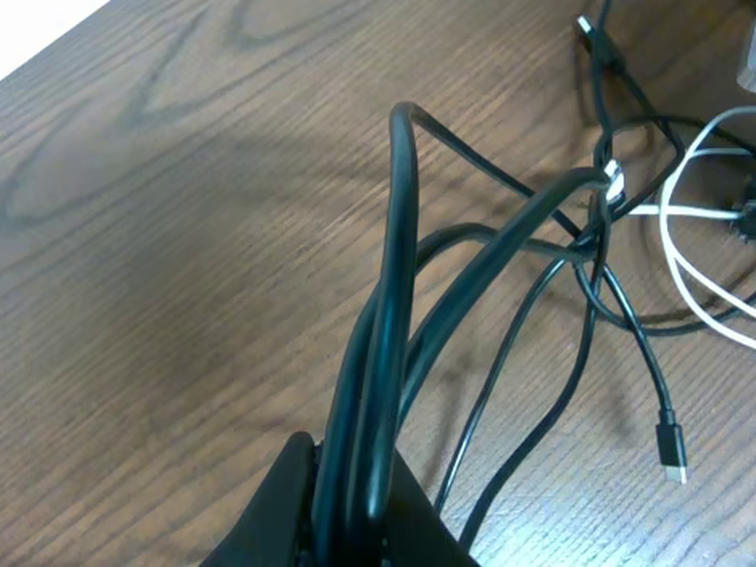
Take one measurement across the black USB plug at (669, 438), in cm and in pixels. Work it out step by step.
True size ≈ 3.5 cm
Endpoints: (665, 411), (677, 482)
Apparent size = sqrt((677 - 665)^2 + (482 - 411)^2) = 72 px
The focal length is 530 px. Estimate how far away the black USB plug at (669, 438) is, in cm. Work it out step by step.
Depth = focal length * true size / apparent size = 530 * 3.5 / 72 = 25.8 cm
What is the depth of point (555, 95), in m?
0.336
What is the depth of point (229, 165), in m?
0.339
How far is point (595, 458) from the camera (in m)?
0.265
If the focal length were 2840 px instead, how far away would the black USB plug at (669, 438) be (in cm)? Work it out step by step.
Depth = focal length * true size / apparent size = 2840 * 3.5 / 72 = 138.1 cm
